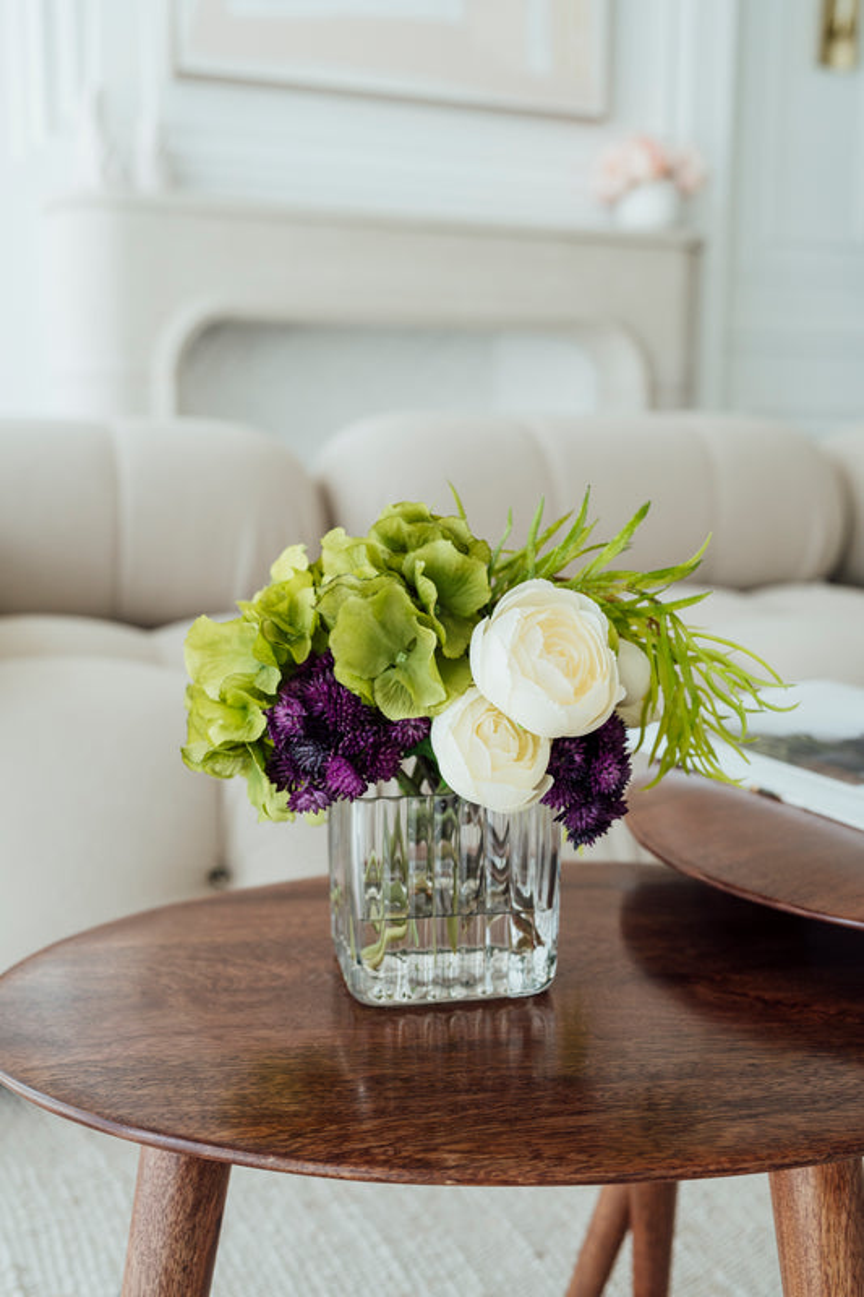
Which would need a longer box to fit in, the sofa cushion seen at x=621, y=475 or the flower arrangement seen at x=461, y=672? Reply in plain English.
my pick is the sofa cushion

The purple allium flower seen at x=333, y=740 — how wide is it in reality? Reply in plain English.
Roughly 8.2 cm.

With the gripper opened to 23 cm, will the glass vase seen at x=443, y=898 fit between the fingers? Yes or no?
yes

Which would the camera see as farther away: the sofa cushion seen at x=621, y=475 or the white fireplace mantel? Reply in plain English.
The white fireplace mantel is further.

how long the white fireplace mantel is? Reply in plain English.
around 147.4 cm

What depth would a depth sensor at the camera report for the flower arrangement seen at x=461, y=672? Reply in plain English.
Estimated at 98.5 cm.

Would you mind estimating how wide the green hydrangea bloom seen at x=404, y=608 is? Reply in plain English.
It's about 11.2 cm across.

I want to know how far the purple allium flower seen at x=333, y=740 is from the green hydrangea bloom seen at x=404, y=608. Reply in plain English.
My estimate is 8.0 cm.

